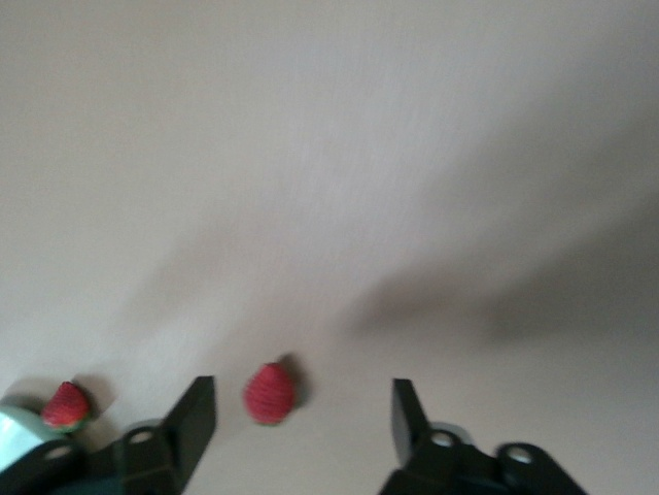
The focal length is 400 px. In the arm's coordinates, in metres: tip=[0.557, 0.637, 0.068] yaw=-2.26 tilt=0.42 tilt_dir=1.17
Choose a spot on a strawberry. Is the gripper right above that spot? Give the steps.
Strawberry: at (67, 411)
Going straight down, the gripper lands at: (357, 330)
Offset right in the picture ~ -0.228 m
Offset up in the picture ~ -0.096 m
Picture right, in the arm's axes = (cos(yaw), sin(yaw)) = (cos(-2.26), sin(-2.26)) = (-0.636, -0.772)
Picture up, in the arm's axes = (-sin(yaw), cos(yaw)) = (0.772, -0.636)
Move = offset right * picture right + offset up * picture up = -0.228 * (-0.636, -0.772) + (-0.096) * (0.772, -0.636) = (0.071, 0.237) m
New position = tip + move = (0.557, 0.637) + (0.071, 0.237) = (0.628, 0.874) m
Length of the move = sqrt(0.071**2 + 0.237**2) = 0.247 m
Lined up (within 0.02 m)? 0.247 >= 0.02, so no
